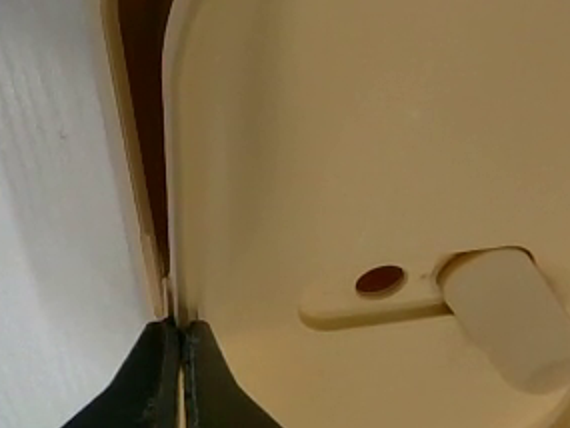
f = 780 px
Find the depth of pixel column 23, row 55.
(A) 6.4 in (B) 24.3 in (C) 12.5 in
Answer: A
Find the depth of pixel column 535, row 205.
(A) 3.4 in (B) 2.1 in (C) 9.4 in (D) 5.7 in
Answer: D
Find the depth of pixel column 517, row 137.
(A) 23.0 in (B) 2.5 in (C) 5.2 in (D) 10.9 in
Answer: C
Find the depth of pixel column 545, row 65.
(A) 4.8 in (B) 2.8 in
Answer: A
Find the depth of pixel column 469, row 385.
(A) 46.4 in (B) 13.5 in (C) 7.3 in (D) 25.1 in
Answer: C
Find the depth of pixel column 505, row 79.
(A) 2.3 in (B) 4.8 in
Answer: B
